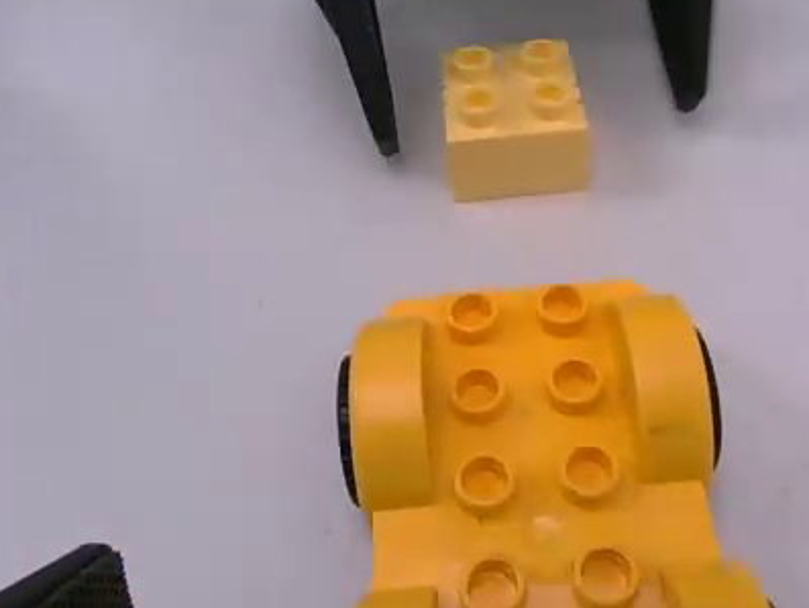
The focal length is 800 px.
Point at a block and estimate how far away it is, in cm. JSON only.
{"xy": [522, 162], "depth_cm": 18.4}
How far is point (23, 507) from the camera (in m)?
0.148
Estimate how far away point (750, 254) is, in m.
0.179
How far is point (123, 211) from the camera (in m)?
0.196
